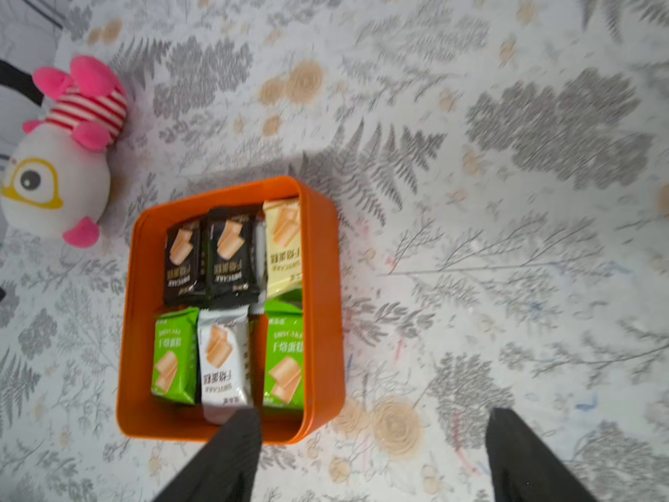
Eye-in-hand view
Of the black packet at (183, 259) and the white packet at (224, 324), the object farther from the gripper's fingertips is the black packet.
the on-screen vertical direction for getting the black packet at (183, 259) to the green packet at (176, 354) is down
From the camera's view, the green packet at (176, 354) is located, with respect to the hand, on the left.
